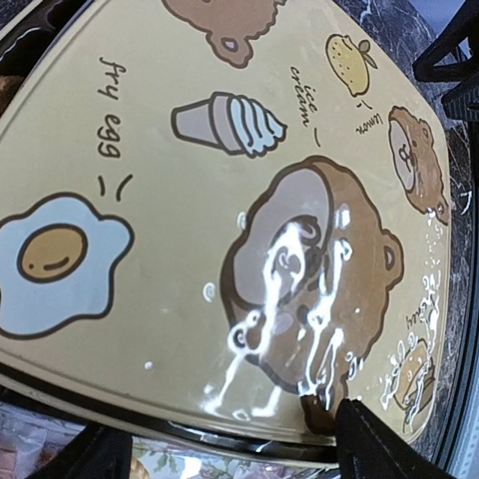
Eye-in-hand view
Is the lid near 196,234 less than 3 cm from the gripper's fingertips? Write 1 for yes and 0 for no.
0
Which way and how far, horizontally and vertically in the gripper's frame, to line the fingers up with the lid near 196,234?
left: 1.0 cm and up: 5.3 cm
